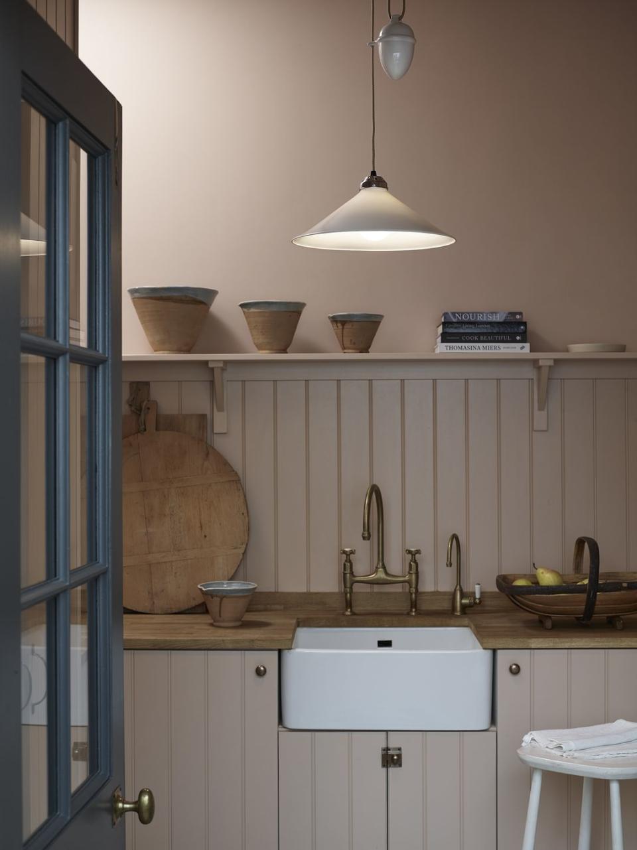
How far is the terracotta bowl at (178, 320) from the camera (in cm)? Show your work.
Opposite edges: (128, 293), (218, 293)
Physical size ≈ 28.1 cm
Size in the image = 218 - 128 = 90 px
Focal length ≈ 980 px
Depth = focal length * physical size / size in the image = 980 * 28.1 / 90 = 306.0 cm
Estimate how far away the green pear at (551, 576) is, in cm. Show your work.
Opposite edges: (535, 576), (561, 576)
Physical size ≈ 7.8 cm
Size in the image = 561 - 535 = 26 px
Depth = focal length * physical size / size in the image = 980 * 7.8 / 26 = 294.0 cm
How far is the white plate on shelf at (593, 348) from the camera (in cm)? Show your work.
Opposite edges: (566, 348), (626, 347)
Physical size ≈ 18.8 cm
Size in the image = sqrt((626 - 566)^2 + (348 - 347)^2) = 60 px
Depth = focal length * physical size / size in the image = 980 * 18.8 / 60 = 307.1 cm
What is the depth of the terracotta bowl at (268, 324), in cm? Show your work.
Opposite edges: (239, 307), (305, 307)
Physical size ≈ 20.5 cm
Size in the image = 305 - 239 = 66 px
Depth = focal length * physical size / size in the image = 980 * 20.5 / 66 = 304.4 cm
